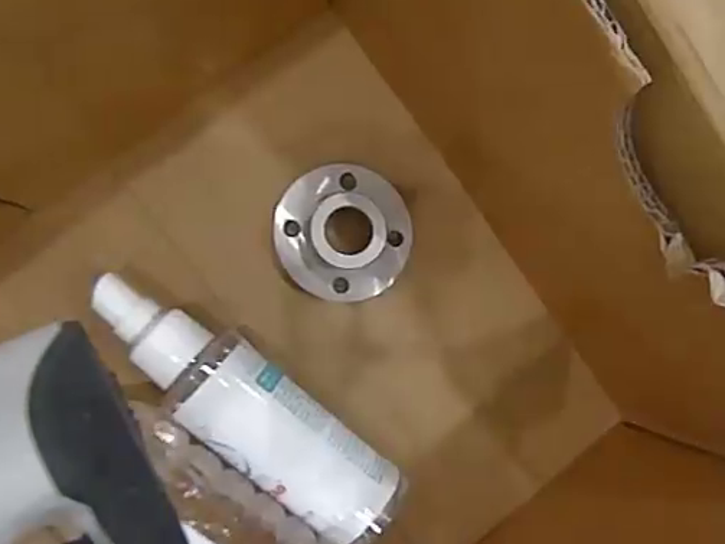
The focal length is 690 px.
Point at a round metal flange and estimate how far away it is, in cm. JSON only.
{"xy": [342, 221], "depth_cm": 27.4}
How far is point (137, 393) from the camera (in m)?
0.271
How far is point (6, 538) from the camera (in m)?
0.078
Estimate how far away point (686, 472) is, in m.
0.264
